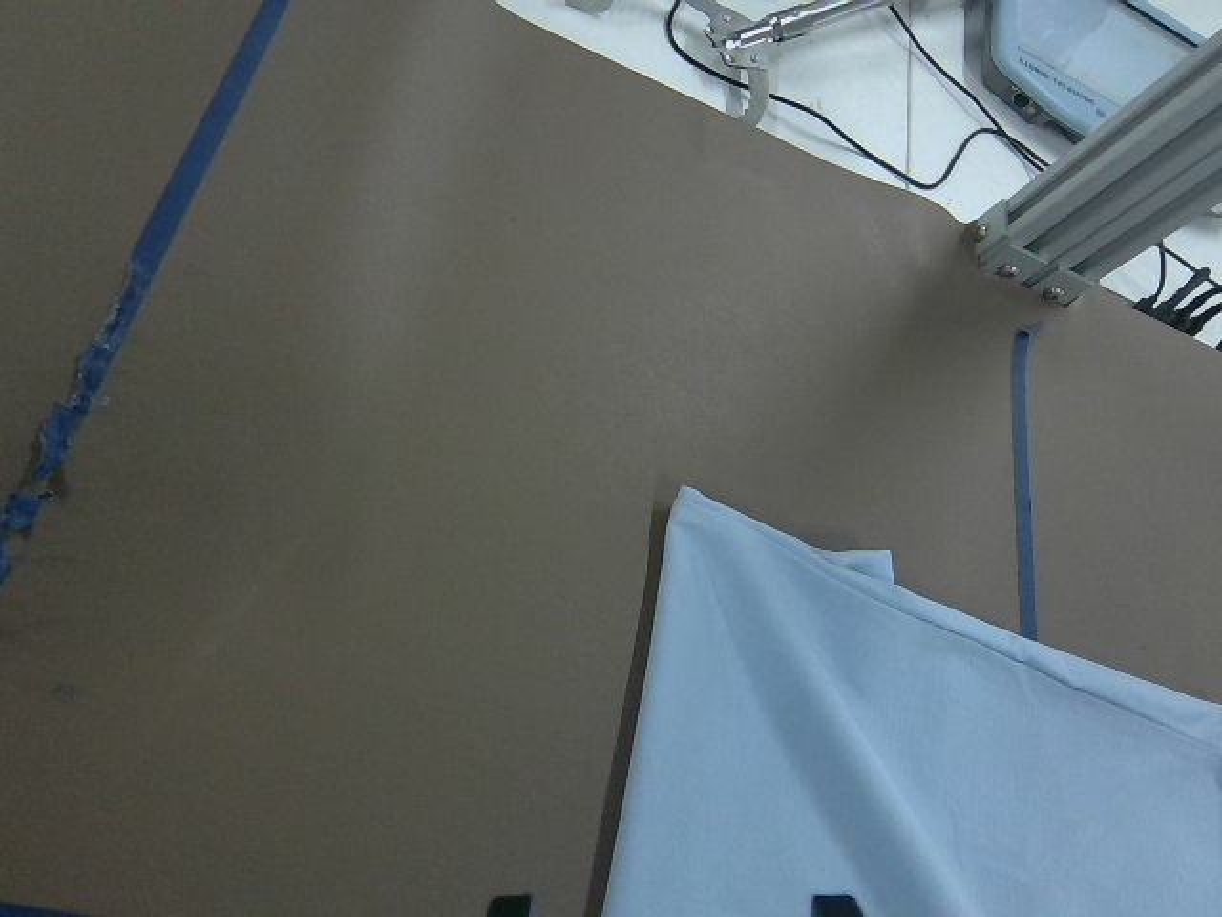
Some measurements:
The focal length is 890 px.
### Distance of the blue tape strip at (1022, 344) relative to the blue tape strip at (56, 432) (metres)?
0.447 m

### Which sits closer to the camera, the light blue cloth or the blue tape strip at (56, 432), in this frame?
The blue tape strip

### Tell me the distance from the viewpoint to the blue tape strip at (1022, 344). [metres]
0.479 m

